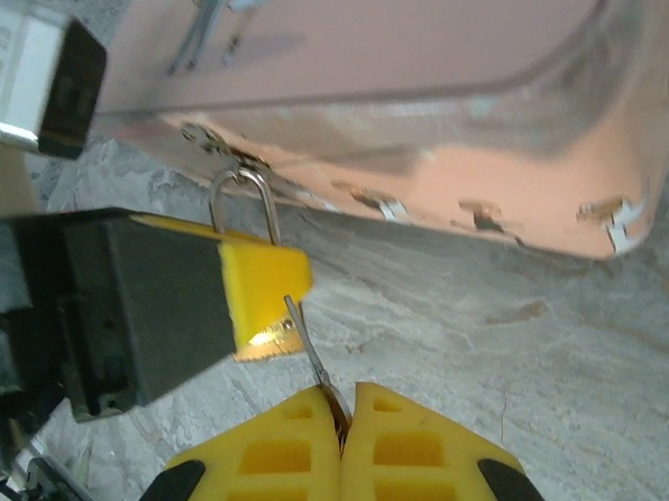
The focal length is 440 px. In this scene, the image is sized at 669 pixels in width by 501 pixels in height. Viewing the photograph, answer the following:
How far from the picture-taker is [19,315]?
0.102m

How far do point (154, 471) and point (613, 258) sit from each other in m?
0.324

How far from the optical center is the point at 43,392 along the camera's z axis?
0.352 ft

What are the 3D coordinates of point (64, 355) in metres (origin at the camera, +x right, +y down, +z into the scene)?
(-0.072, 0.028, 0.117)

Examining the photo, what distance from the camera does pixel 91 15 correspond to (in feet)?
2.031

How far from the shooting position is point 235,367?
0.912ft

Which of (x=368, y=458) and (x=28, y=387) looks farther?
(x=28, y=387)

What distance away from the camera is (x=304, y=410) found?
81mm

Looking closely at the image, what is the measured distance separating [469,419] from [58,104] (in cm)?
17.7

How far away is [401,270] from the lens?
210mm

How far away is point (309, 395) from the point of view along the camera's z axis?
0.087 m

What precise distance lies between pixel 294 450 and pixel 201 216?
0.927 feet

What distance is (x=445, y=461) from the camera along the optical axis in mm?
63

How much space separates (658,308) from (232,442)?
14.3 cm

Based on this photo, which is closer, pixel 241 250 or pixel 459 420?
pixel 241 250

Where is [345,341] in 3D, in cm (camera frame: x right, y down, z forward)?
(0.5, 4.6, 22.4)

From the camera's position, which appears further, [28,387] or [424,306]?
[424,306]
